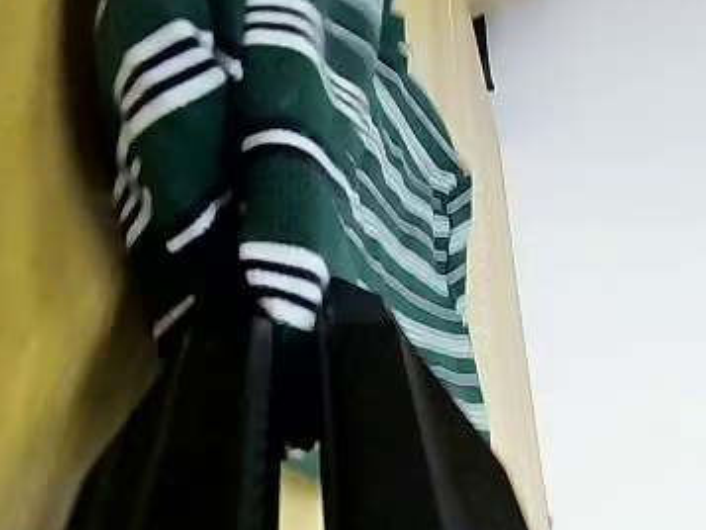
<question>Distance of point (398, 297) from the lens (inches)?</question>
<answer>9.6 inches</answer>
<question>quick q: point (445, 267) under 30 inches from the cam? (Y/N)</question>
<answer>Y</answer>
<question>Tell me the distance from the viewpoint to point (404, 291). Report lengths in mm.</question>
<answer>254 millimeters</answer>
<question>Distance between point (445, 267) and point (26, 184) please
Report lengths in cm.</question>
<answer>24.8 centimeters</answer>
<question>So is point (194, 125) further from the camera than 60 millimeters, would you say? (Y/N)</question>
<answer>Y</answer>
